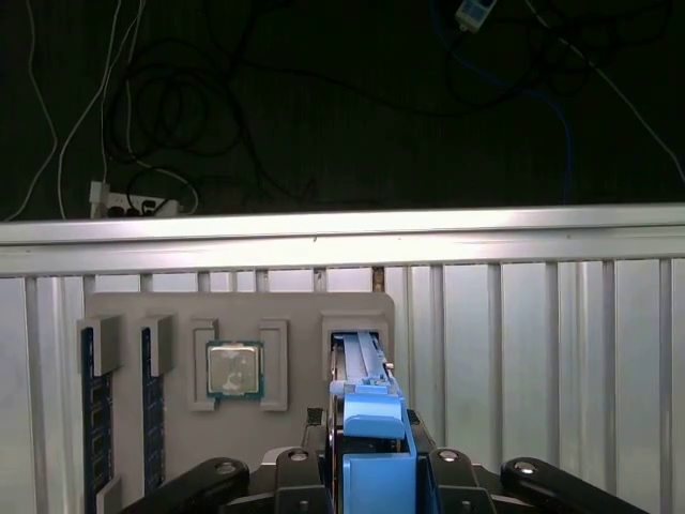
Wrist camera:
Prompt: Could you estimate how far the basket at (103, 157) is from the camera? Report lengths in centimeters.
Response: No basket in this image.

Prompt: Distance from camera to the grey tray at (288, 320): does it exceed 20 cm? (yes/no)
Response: Yes.

